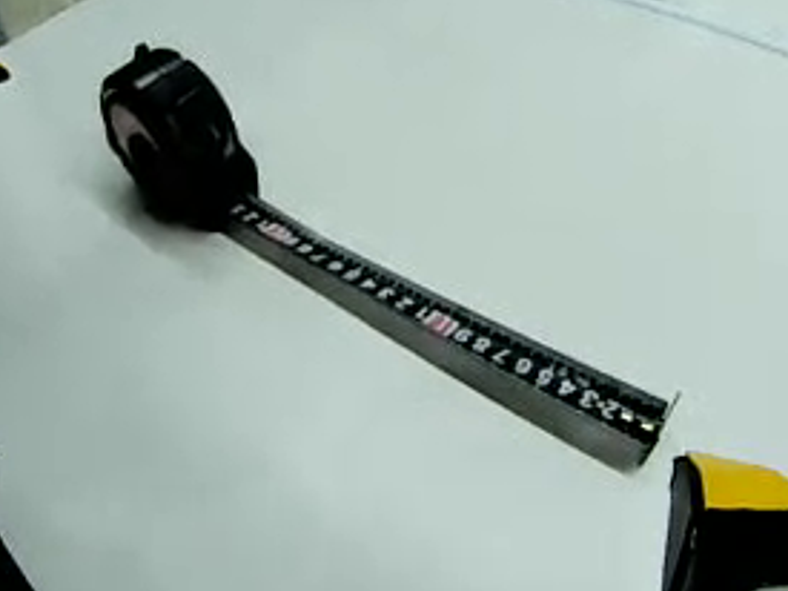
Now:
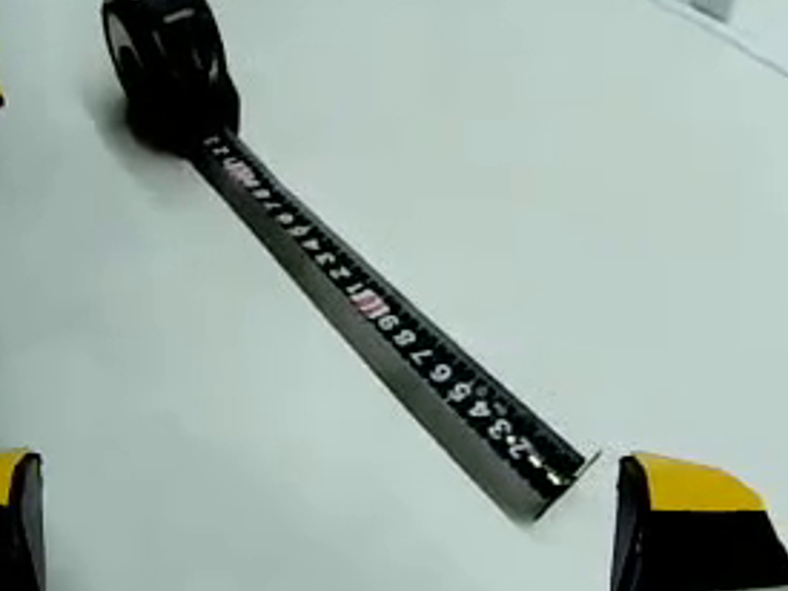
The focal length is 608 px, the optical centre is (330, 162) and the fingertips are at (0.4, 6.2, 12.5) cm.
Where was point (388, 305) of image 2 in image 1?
[457, 320]
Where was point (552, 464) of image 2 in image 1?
[643, 414]
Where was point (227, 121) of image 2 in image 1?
[248, 188]
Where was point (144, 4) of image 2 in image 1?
[149, 91]
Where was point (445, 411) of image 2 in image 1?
[537, 396]
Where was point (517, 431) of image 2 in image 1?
[603, 396]
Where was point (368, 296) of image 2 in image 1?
[436, 317]
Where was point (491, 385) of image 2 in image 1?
[570, 365]
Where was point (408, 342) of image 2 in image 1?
[485, 347]
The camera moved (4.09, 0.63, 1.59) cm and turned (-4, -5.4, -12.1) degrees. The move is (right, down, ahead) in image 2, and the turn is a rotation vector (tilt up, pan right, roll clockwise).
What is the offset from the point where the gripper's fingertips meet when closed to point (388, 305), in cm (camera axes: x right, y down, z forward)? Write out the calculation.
Same point in image 1: (457, 320)
Lens distortion: small
Corrected for the turn = (457, 320) rotated by (4, 5.4, 12.1) degrees = (483, 308)
Shift in x = 483 - 388 = 95 px
Pixels from centre = 483 - 330 = 153 px
Depth = (focal length * move right - pixels from centre * move ahead) / shift = (608 * 4.09 - 153 * 1.59) / 95 = (2486.72 - 243.27) / 95 = 2243.45 / 95 = 23.6 cm
Right of the camera = (x - centre x) * depth / focal length = (388 - 330) * 23.6 / 608 = 2.3 cm
Down from the camera = (y - centre y) * depth / focal length = (305 - 162) * 23.6 / 608 = 5.6 cm
From the fingertips = (right, down, depth) - fingertips = (2.3, 5.6, 23.6) - (0.4, 6.2, 12.5) = (1.9, -0.6, 11.1) cm
Between the fingers? no
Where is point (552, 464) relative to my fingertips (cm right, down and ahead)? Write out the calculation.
Same point in image 1: (643, 414)
Lens distortion: too large to triangulate
Depth by eye ≈ 17.5 cm
Right of the camera ≈ 7.4 cm
Down from the camera ≈ 10.0 cm
From the fingertips = (right, down, depth) - fingertips = (7.4, 10.0, 17.5) - (0.4, 6.2, 12.5) = (7.0, 3.8, 5.0) cm
Between the fingers? no
